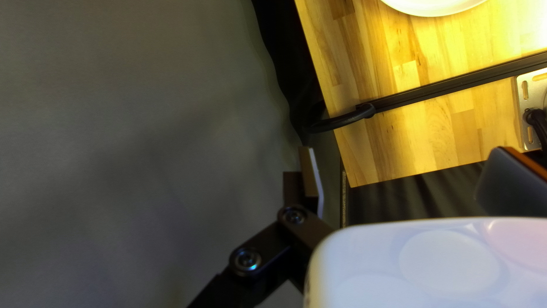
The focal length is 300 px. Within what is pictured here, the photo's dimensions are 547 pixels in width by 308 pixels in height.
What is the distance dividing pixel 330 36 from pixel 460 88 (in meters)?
0.22

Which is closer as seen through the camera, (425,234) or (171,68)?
(425,234)

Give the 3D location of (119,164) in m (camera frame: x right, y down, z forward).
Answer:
(-0.136, 0.003, 0.271)

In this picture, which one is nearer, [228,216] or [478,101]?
[228,216]

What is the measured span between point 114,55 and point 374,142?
42.5cm

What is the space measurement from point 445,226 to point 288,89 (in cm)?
50.6

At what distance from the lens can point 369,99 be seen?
1.696 ft

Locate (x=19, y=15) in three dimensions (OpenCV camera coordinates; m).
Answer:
(-0.189, -0.108, 0.227)

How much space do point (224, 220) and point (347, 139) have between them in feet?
0.94

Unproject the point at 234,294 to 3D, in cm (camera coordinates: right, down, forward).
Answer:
(-1.1, 3.8, 8.6)

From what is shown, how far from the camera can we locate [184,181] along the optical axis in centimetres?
33.2

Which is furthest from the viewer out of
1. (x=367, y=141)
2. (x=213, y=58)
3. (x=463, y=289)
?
(x=367, y=141)

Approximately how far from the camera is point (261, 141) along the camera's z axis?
1.607ft

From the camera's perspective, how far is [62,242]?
0.22 meters

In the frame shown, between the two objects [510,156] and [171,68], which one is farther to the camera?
[171,68]

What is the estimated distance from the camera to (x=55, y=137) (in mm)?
230

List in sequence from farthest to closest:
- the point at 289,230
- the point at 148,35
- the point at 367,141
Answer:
1. the point at 367,141
2. the point at 148,35
3. the point at 289,230

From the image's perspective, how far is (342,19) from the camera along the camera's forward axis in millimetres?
480

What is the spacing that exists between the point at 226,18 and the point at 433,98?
1.172 ft

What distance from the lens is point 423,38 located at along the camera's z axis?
466 millimetres

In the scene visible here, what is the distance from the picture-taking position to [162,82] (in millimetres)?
337

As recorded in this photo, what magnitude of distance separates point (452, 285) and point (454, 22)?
1.658ft

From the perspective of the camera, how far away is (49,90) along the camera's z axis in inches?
9.21
